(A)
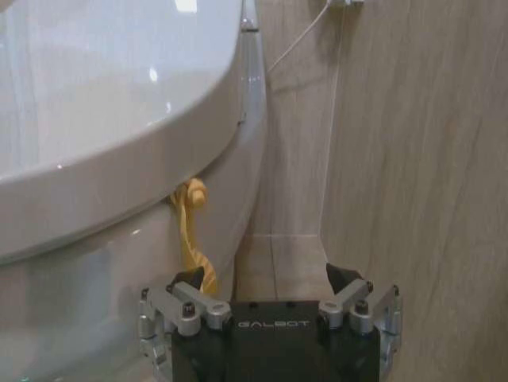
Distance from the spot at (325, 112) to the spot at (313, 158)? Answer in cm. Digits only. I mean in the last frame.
11.5
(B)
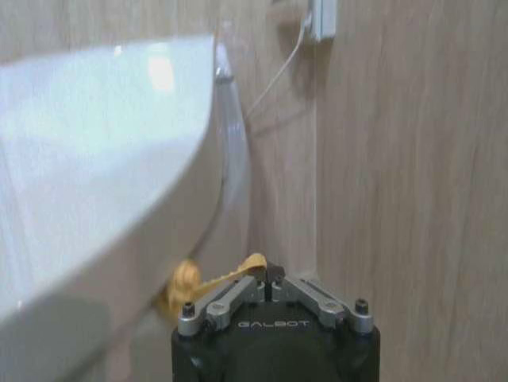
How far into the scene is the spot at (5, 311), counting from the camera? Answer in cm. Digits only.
11.1
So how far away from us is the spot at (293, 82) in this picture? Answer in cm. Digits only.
75.0
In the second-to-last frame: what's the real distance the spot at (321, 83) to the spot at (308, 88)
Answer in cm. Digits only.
4.2
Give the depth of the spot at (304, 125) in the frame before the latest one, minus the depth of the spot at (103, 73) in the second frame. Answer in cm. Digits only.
44.7
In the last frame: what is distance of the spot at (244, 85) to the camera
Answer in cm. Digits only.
73.3
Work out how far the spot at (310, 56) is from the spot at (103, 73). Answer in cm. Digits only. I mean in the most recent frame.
55.7
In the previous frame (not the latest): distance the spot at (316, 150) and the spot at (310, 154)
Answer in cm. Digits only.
2.0
